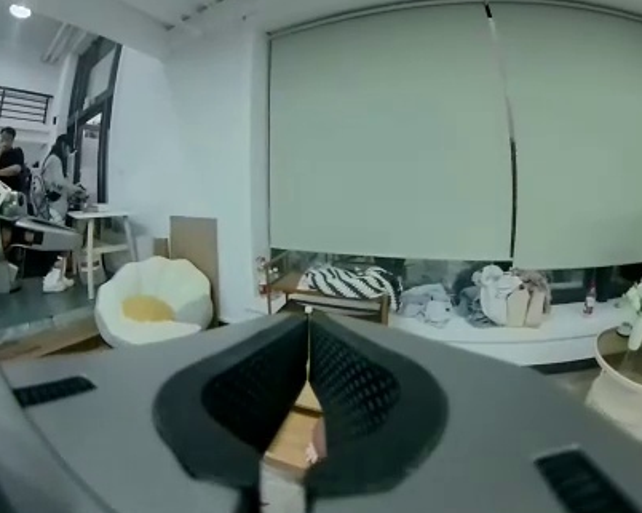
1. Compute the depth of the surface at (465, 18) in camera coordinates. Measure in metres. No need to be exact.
About 0.97 m.
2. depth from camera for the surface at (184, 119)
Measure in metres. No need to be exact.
About 1.73 m.
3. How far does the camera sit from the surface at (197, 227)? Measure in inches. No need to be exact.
About 76 in.
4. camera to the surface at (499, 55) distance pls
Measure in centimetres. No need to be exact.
About 99 cm.
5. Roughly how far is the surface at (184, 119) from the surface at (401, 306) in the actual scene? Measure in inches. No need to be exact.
About 91 in.
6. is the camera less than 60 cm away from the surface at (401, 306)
No.
